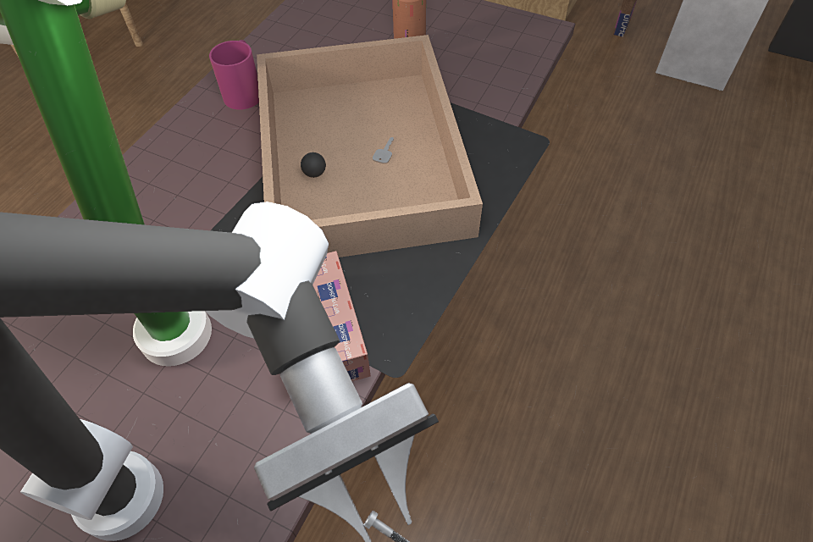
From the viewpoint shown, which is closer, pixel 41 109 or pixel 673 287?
pixel 41 109

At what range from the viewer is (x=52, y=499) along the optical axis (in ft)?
1.835

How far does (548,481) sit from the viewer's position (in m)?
1.370

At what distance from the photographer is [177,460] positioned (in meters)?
0.725

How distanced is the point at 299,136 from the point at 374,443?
738 mm

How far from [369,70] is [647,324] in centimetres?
99.2

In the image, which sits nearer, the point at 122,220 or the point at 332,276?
the point at 122,220

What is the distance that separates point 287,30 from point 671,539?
4.339ft

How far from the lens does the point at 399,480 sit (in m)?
0.416

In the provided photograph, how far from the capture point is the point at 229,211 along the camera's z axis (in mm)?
946

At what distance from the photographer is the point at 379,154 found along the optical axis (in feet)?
3.294

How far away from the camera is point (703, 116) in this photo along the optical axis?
2052 mm

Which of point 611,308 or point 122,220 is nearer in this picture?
point 122,220

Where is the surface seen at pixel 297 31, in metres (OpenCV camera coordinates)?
(-0.216, -0.476, 1.213)

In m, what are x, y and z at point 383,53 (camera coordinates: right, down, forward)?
(-0.041, -0.382, 1.075)

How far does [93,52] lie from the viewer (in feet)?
7.554

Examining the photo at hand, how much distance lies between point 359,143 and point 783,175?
152.3cm
